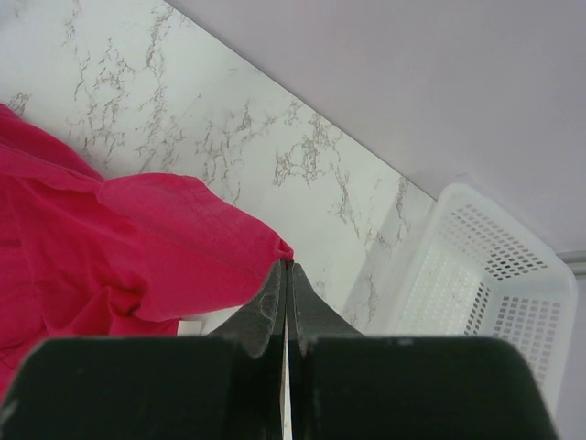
the point at (256, 23) vs the point at (521, 75) nearer: The point at (521, 75).
camera proximity the point at (298, 302) vs the point at (543, 264): The point at (298, 302).
distance camera to the point at (482, 54): 0.35 m.
distance the point at (137, 50) to the point at (256, 108): 0.17 m.
the point at (256, 23)–the point at (482, 54) distance: 0.27 m.
depth at the point at (256, 108): 0.51 m.
